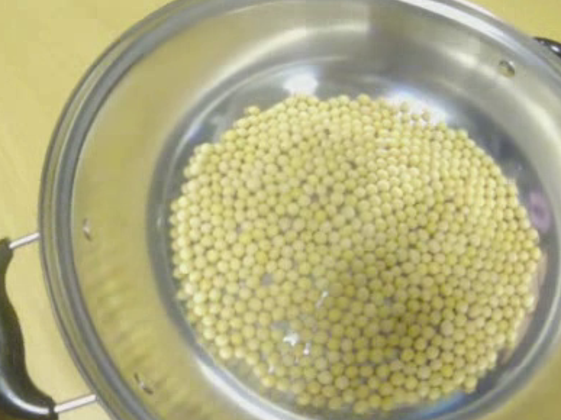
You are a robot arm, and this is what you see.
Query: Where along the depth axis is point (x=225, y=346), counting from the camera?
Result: 205 mm.
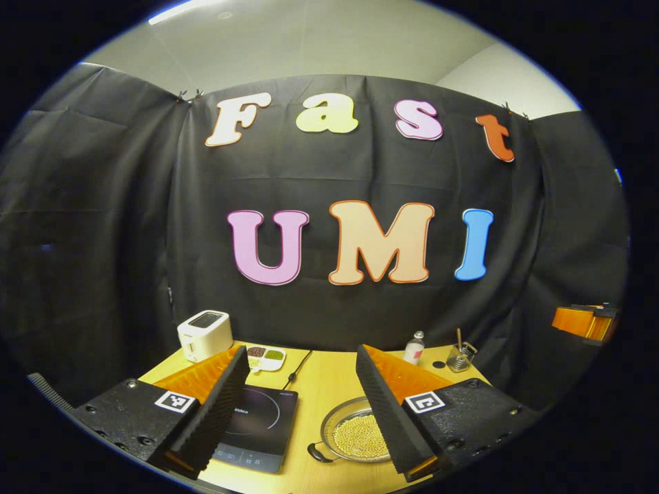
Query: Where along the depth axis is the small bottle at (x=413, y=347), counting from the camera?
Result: 559 mm.
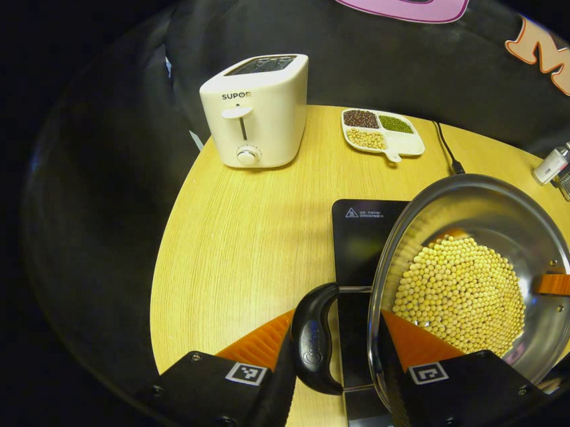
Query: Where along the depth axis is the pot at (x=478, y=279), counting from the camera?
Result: 138 mm.
